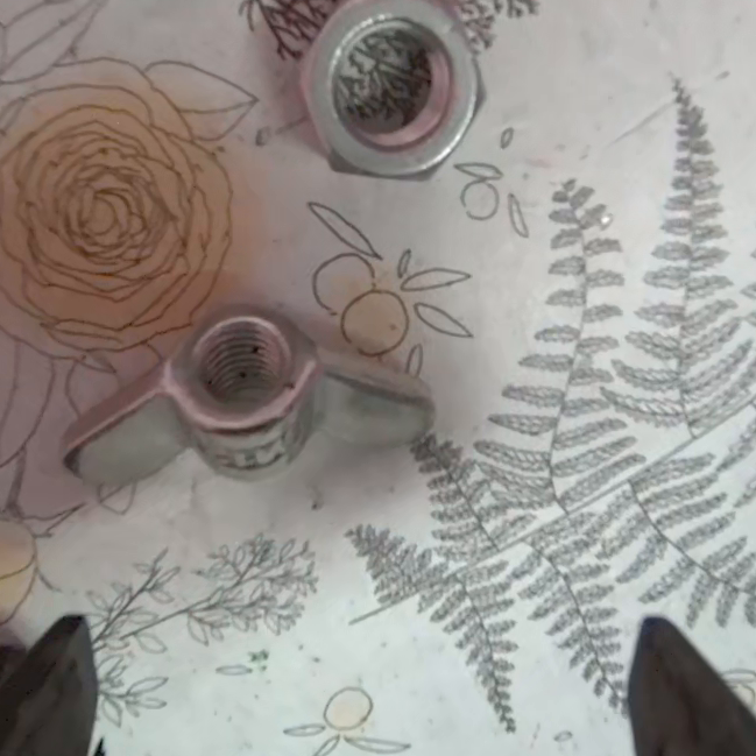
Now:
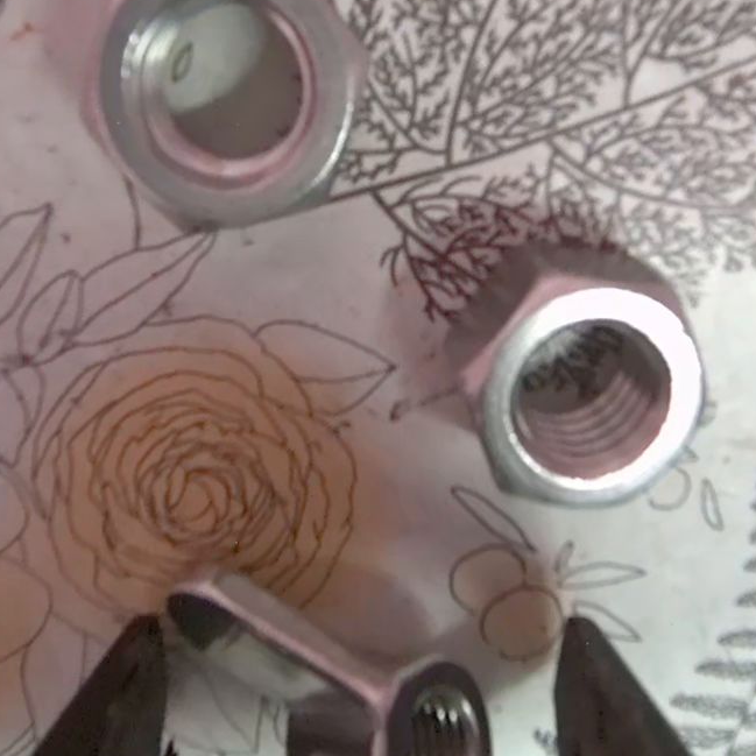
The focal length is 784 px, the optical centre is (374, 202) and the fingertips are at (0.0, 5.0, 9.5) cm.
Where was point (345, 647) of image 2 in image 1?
[214, 319]
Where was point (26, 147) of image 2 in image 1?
out of view
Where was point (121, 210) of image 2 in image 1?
out of view
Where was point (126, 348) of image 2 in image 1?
[41, 86]
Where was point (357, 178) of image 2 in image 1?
out of view
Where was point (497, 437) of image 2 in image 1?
[325, 117]
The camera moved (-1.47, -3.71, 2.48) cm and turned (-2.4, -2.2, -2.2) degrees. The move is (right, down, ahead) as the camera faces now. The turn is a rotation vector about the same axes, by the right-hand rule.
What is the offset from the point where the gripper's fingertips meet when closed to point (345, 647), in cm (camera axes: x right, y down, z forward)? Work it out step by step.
Same point in image 1: (214, 319)
Lens distortion: small
Without the rotation = (214, 319) rotated by (2.4, 2.2, 2.2) degrees = (242, 279)
Disparity in y = 279 - 647 = -368 px
Pixels from centre = 279 - 202 = 77 px
Depth = (focal length · move down - pixels from centre · move ahead) / disparity = (784 · (-3.71) - 77 · 2.48) / (-368) = (-2908.64 - 190.96) / (-368) = -3099.6 / (-368) = 8.4 cm
Right of the camera ≈ -0.3 cm
Down from the camera ≈ 4.5 cm
From the fingertips = (right, down, depth) - fingertips = (-0.3, 4.5, 8.4) - (0.0, 5.0, 9.5) = (-0.3, -0.5, -1.1) cm
Is that point where the fingertips would close? maybe
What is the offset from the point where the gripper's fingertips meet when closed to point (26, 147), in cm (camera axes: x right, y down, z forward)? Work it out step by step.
Same point in image 1: out of view, so can't triangulate
Depth by eye ≈ 8.2 cm
Right of the camera = (x - centre x) · depth / focal length = (26 - 374) · 8.2 / 784 = -3.6 cm
Down from the camera = (y - centre y) · depth / focal length = (147 - 202) · 8.2 / 784 = -0.6 cm
From the fingertips = (right, down, depth) - fingertips = (-3.6, -0.6, 8.2) - (0.0, 5.0, 9.5) = (-3.6, -5.6, -1.3) cm
Is that point where the fingertips would close? no
